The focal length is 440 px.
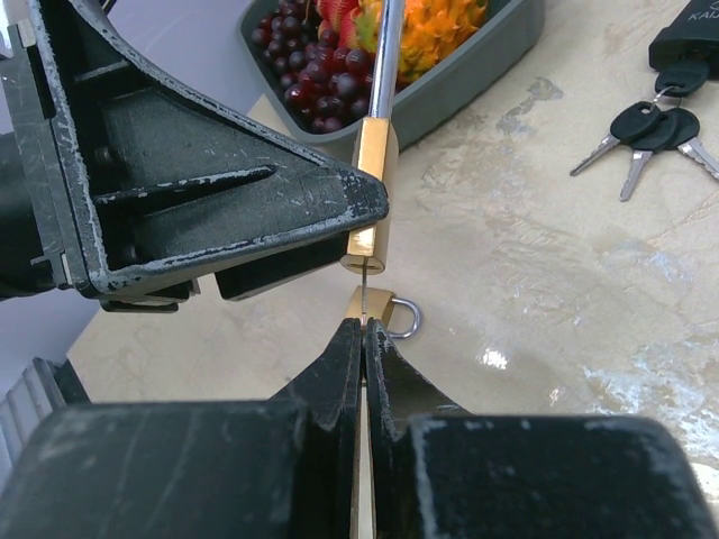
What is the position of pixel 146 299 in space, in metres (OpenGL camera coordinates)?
(-0.071, -0.007, -0.140)

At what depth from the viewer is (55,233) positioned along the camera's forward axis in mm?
116

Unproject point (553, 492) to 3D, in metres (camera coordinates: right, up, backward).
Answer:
(0.013, -0.015, -0.030)

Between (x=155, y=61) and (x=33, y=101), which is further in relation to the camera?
(x=155, y=61)

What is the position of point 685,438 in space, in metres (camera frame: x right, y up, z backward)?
(0.155, -0.079, -0.213)

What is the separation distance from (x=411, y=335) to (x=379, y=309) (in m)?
0.03

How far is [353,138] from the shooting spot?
0.35m

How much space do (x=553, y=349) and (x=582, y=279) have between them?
4.8 cm

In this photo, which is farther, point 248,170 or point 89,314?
point 89,314

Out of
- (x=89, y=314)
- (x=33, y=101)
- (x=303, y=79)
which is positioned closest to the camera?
(x=33, y=101)

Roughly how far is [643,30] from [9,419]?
2.388 feet

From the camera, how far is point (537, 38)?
36.4 centimetres

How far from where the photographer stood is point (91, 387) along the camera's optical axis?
461mm

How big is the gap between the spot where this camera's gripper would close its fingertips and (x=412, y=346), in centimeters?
16.2

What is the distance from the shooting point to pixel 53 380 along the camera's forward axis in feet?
1.68

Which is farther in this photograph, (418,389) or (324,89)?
(324,89)

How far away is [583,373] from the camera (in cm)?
24.7

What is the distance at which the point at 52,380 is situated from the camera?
513mm

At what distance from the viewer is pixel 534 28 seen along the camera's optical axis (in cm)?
35.0

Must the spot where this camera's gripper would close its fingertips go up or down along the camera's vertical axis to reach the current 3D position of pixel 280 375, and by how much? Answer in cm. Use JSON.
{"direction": "down", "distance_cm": 6.1}

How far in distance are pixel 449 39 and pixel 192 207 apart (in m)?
0.29

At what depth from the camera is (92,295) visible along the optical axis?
11.4cm

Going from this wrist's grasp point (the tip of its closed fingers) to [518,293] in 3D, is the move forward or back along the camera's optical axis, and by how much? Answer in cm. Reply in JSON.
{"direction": "forward", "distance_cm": 13.6}

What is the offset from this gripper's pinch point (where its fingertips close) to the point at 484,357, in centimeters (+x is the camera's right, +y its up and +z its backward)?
(7.5, -3.3, -12.8)

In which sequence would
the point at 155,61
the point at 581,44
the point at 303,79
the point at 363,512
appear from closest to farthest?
the point at 363,512 → the point at 581,44 → the point at 303,79 → the point at 155,61

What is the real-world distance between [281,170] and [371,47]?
0.27 meters
